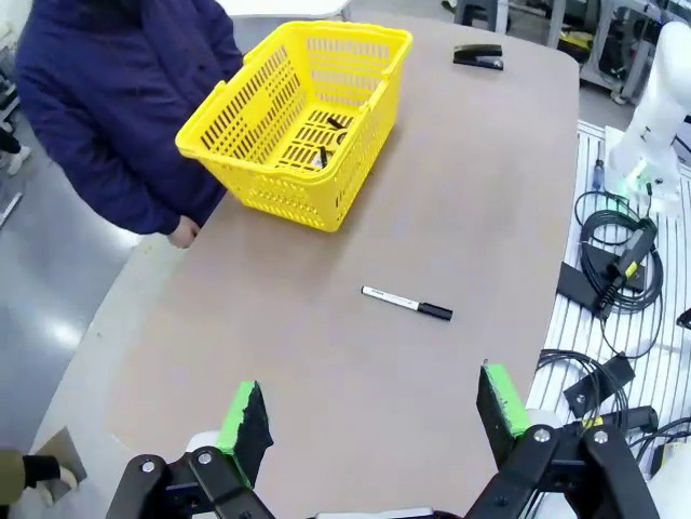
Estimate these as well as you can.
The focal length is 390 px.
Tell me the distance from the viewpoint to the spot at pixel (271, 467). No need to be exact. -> The depth is 49 cm.
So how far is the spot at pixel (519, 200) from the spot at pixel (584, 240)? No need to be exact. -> ~24 cm
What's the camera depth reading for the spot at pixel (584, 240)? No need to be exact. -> Approximately 72 cm.
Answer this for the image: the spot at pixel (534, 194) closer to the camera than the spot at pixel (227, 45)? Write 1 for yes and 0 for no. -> 1
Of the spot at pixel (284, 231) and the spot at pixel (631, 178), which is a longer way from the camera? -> I'd go with the spot at pixel (631, 178).
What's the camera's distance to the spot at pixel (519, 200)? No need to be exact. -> The spot at pixel (519, 200) sits about 62 cm away.
